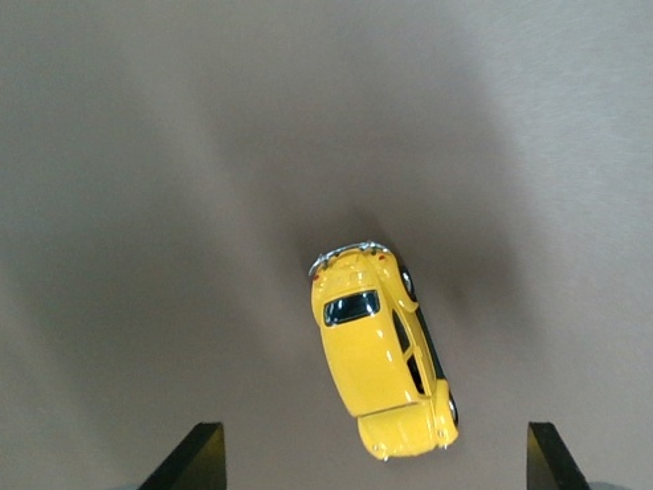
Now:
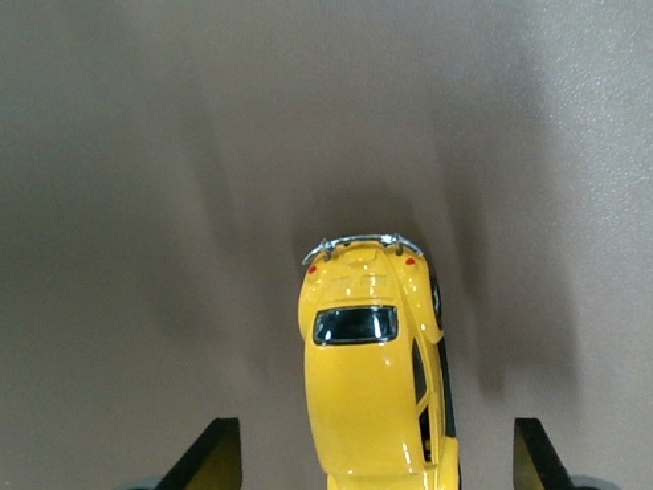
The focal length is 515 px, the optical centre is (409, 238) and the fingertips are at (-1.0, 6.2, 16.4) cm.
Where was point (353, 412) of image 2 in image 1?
[361, 368]
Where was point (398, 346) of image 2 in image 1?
[382, 316]
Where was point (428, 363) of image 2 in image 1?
[408, 325]
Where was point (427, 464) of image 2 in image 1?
[421, 395]
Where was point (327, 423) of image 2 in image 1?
[346, 380]
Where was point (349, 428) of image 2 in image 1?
[361, 381]
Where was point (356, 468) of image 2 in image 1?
[373, 407]
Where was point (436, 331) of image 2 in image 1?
[411, 303]
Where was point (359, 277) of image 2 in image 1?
[349, 275]
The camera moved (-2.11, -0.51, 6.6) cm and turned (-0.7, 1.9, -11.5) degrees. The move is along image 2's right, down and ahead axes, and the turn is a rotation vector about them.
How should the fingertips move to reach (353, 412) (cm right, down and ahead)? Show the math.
In image 1: (361, 368)
Lens distortion: small
Without the rotation = (361, 368) rotated by (0.7, -1.9, 11.5) degrees = (320, 348)
Shift in y = 348 - 412 = -64 px
Pixels from centre = 348 - 238 = 110 px
Depth = (focal length × move down - pixels from centre × move ahead) / shift = (515 × (-0.51) - 110 × 6.6) / (-64) = (-262.65 - 726) / (-64) = -988.65 / (-64) = 15.4 cm
Right of the camera = (x - centre x) × depth / focal length = (353 - 409) × 15.4 / 515 = -1.7 cm
Down from the camera = (y - centre y) × depth / focal length = (412 - 238) × 15.4 / 515 = 5.2 cm
From the fingertips = (right, down, depth) - fingertips = (-1.7, 5.2, 15.4) - (-1.0, 6.2, 16.4) = (-0.7, -1.0, -1.0) cm
Between the fingers? maybe
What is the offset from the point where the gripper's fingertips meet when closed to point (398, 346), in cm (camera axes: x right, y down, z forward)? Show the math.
In image 1: (382, 316)
Lens distortion: small
Without the rotation = (382, 316) rotated by (0.7, -1.9, 11.5) degrees = (351, 301)
Shift in x = 351 - 398 = -47 px
Pixels from centre = 351 - 409 = -58 px
Depth = (focal length × move right - pixels from centre × move ahead) / shift = (515 × (-2.11) - (-58) × 6.6) / (-47) = (-1086.65 - (-382.8)) / (-47) = -703.85 / (-47) = 15.0 cm
Right of the camera = (x - centre x) × depth / focal length = (398 - 409) × 15.0 / 515 = -0.3 cm
Down from the camera = (y - centre y) × depth / focal length = (346 - 238) × 15.0 / 515 = 3.1 cm
From the fingertips = (right, down, depth) - fingertips = (-0.3, 3.1, 15.0) - (-1.0, 6.2, 16.4) = (0.7, -3.1, -1.4) cm
Between the fingers? no
